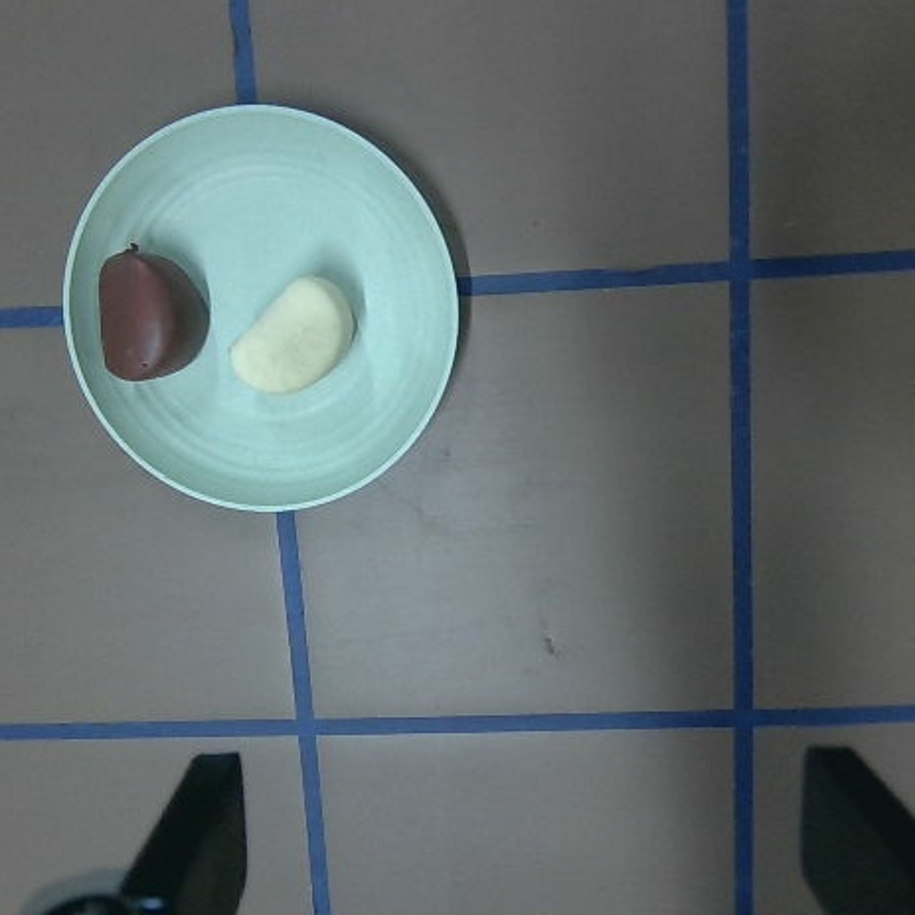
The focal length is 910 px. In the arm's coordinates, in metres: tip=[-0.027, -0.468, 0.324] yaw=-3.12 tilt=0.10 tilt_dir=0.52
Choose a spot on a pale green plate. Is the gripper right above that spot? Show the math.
Pale green plate: pixel (257, 194)
Going straight down, the gripper lands at: (524, 457)
Gap right in the image ≈ -0.137 m
Gap up in the image ≈ 0.136 m
Image right, in the arm's axes = (cos(yaw), sin(yaw)) = (cos(-3.12), sin(-3.12)) = (-1.000, -0.022)
Image up, in the arm's axes = (-sin(yaw), cos(yaw)) = (0.022, -1.000)
Move = gap right × image right + gap up × image up = -0.137 × (-1.000, -0.022) + 0.136 × (0.022, -1.000) = (0.140, -0.133) m
Target = tip + move = (-0.027, -0.468) + (0.140, -0.133) = (0.113, -0.601) m
Distance to move = √(0.140² + (-0.133)²) = 0.193 m
Lined up (within 0.02 m)? 0.193 ≥ 0.02, so no
